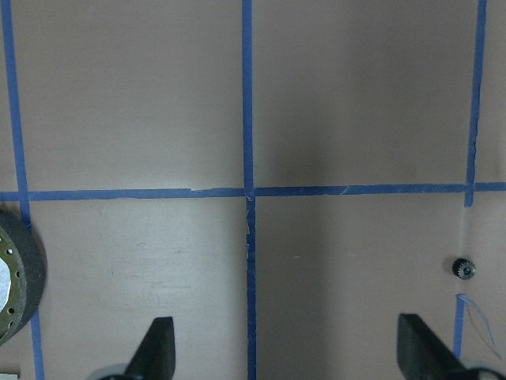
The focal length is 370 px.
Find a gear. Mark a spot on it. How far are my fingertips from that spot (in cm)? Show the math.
Where the fingertips would meet: at (283, 323), depth: about 16.0 cm
Gear: at (464, 269), depth: about 41.2 cm
Ahead = object depth - fingertip depth = 41.2 - 16.0 = 25.2 cm
Right of the fingertips: about 22.3 cm
Down from the fingertips: about 3.0 cm
Straight-line distance = sqrt(ahead^2 + right^2 + down^2) = sqrt(25.2^2 + 22.3^2 + 3.0^2) = 33.8 cm
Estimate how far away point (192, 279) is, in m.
0.41
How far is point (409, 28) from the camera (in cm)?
38.1
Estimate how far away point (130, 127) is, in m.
0.39
